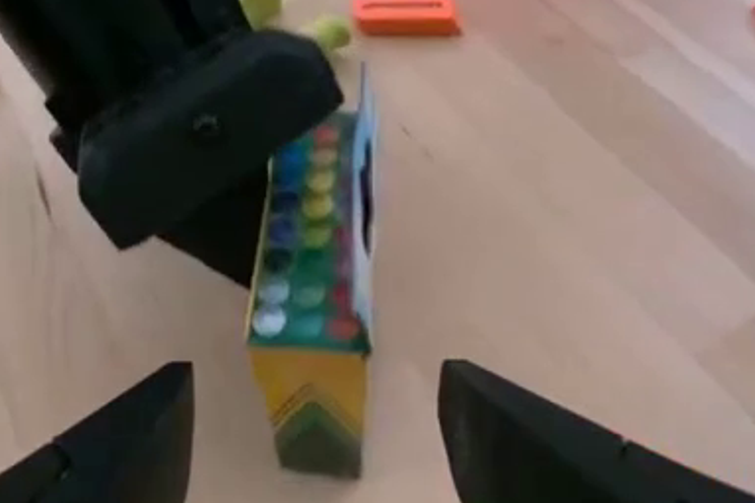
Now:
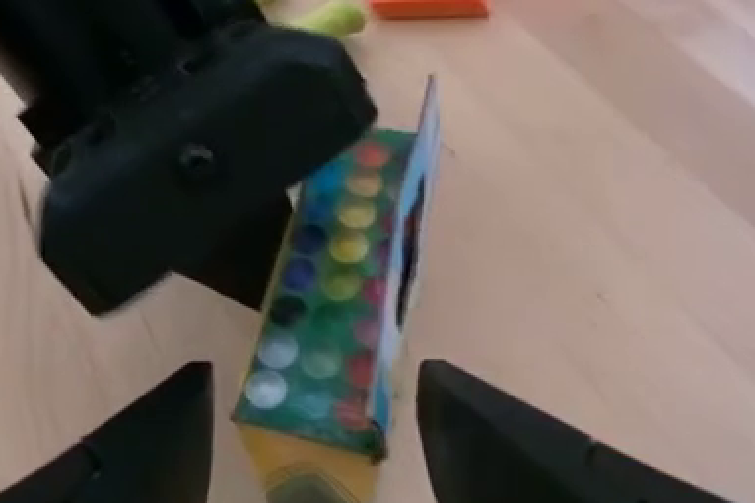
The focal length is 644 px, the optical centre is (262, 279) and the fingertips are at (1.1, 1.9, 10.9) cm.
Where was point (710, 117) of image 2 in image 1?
[653, 127]
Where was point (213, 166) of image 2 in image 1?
[217, 130]
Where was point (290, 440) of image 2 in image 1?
[292, 355]
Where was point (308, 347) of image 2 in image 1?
[297, 285]
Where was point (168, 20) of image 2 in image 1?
[176, 30]
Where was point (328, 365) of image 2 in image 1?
[315, 295]
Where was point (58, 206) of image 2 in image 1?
[97, 158]
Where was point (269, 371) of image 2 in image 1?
[269, 306]
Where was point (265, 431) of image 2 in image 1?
[271, 349]
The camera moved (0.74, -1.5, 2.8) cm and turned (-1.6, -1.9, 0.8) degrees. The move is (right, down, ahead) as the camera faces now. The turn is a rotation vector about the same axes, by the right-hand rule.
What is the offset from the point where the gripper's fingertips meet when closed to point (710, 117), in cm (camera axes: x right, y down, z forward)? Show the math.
Match in image 1: (653, 127)
Lens distortion: small
Without the rotation = (653, 127) rotated by (1.6, 1.9, -0.8) degrees = (683, 99)
Shift in x = 683 − 710 = -27 px
Pixels from centre = 683 − 262 = 421 px
Depth = (focal length × move right − pixels from centre × move ahead) / shift = (644 × 0.74 − 421 × 2.8) / (-27) = (476.56 − 1178.8) / (-27) = -702.24 / (-27) = 26.0 cm
Right of the camera ≈ 18.3 cm
Down from the camera ≈ -6.6 cm
Offset = (right, down, depth) − fingertips = (18.3, -6.6, 26.0) − (1.1, 1.9, 10.9) = (17.2, -8.5, 15.1) cm
Between the fingers? no
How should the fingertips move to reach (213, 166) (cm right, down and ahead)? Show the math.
Match in image 1: (217, 130)
Lens distortion: small
Without the rotation = (217, 130) rotated by (1.6, 1.9, -0.8) degrees = (236, 112)
Shift in y = 112 − 166 = -54 px
Pixels from centre = 112 − 279 = -167 px
Depth = (focal length × move down − pixels from centre × move ahead) / shift = (644 × (-1.5) − (-167) × 2.8) / (-54) = (-966 − (-467.6)) / (-54) = -498.4 / (-54) = 9.2 cm
Right of the camera = (x − centre x) × depth / focal length = (213 − 262) × 9.2 / 644 = -0.7 cm
Down from the camera = (y − centre y) × depth / focal length = (166 − 279) × 9.2 / 644 = -1.6 cm
Offset = (right, down, depth) − fingertips = (-0.7, -1.6, 9.2) − (1.1, 1.9, 10.9) = (-1.8, -3.5, -1.7) cm
Between the fingers? no
